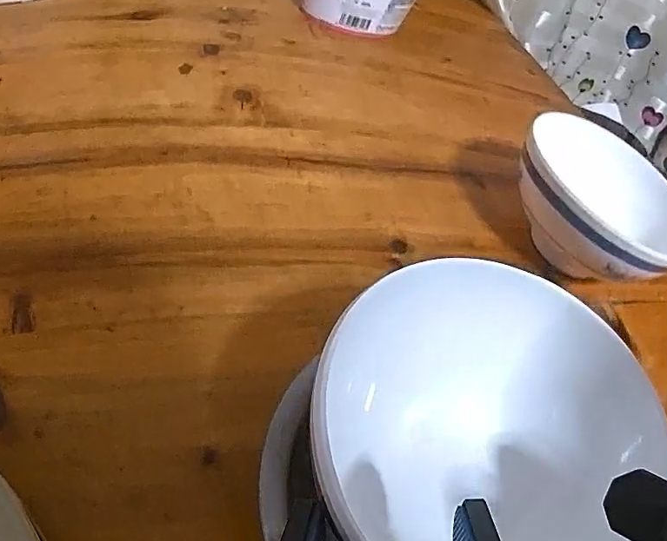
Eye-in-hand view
What's the camera depth reading for the spot at x=585, y=48?
[A] 0.80 m [B] 1.33 m
[A]
Tell me whether the spot at x=241, y=337 is closer to the camera than the spot at x=171, y=515.
[A] Yes [B] No
[B]
Depth check: which is nearer the camera, the spot at x=258, y=349 or the spot at x=404, y=210?
[A] the spot at x=258, y=349 [B] the spot at x=404, y=210
[A]
